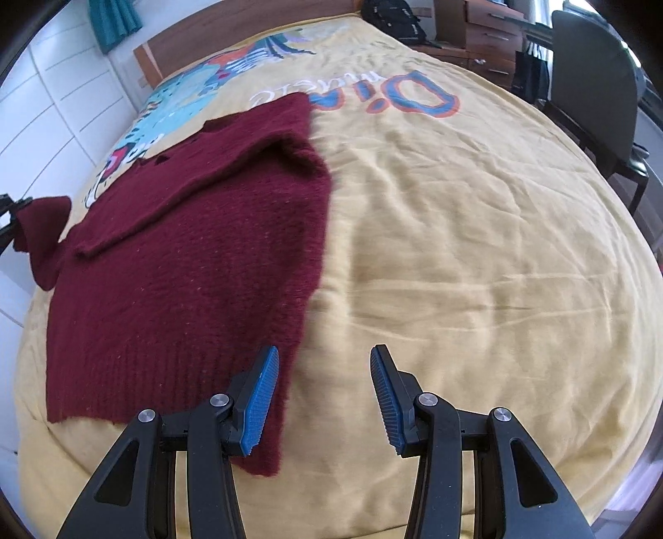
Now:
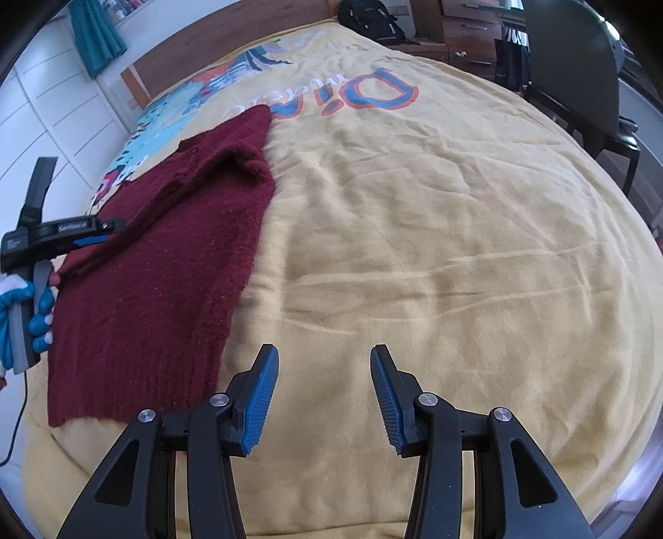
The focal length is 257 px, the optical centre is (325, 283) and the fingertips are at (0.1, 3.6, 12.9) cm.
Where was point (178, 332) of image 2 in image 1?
[226, 333]
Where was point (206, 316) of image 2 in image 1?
[279, 320]
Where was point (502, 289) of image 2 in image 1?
[546, 306]
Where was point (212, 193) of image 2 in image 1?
[255, 179]
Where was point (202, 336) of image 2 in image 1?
[274, 343]
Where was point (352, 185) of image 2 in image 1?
[416, 191]
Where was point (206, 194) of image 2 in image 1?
[248, 180]
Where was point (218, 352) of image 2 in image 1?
[291, 360]
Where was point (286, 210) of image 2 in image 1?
[349, 209]
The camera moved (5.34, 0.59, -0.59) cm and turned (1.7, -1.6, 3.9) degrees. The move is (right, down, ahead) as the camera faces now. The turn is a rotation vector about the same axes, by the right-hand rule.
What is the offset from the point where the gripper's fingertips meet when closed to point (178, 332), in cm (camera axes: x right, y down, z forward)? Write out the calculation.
In image 1: (226, 333)
Lens distortion: too large to triangulate
Estimated depth ≈ 17.1 cm
Right of the camera ≈ -11.3 cm
Down from the camera ≈ 3.7 cm
From the fingertips = (right, down, depth) - fingertips = (-11.3, 3.7, 17.1) - (0.1, 3.6, 12.9) = (-11.4, 0.1, 4.2) cm
Between the fingers? no
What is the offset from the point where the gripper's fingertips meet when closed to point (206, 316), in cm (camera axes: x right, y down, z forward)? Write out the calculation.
In image 1: (279, 320)
Lens distortion: too large to triangulate
Estimated depth ≈ 14.8 cm
Right of the camera ≈ -7.4 cm
Down from the camera ≈ 2.0 cm
From the fingertips = (right, down, depth) - fingertips = (-7.4, 2.0, 14.8) - (0.1, 3.6, 12.9) = (-7.5, -1.6, 1.9) cm
Between the fingers? no
